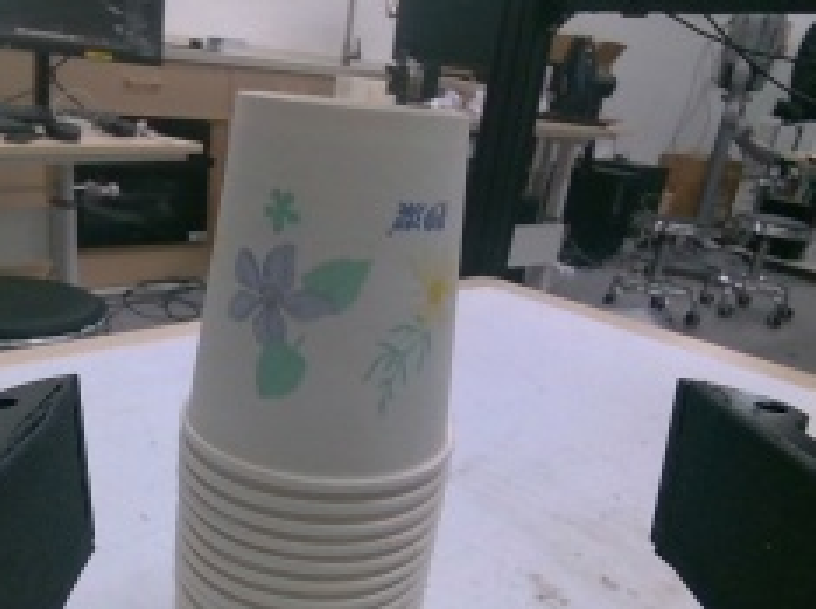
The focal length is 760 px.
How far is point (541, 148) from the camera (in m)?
2.784
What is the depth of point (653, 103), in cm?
457.1
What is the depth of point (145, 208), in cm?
281.9
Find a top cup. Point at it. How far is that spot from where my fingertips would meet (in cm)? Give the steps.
Where the fingertips would meet: pixel (369, 462), depth ≈ 11.4 cm
Top cup: pixel (327, 316), depth ≈ 16.1 cm
Forward = object depth − fingertip depth = 16.1 − 11.4 = 4.7 cm
Right of the fingertips ≈ -0.5 cm
Down from the fingertips ≈ -2.8 cm
Straight-line distance = √(forward² + right² + down²) = √(4.7² + (-0.5)² + (-2.8)²) = 5.5 cm
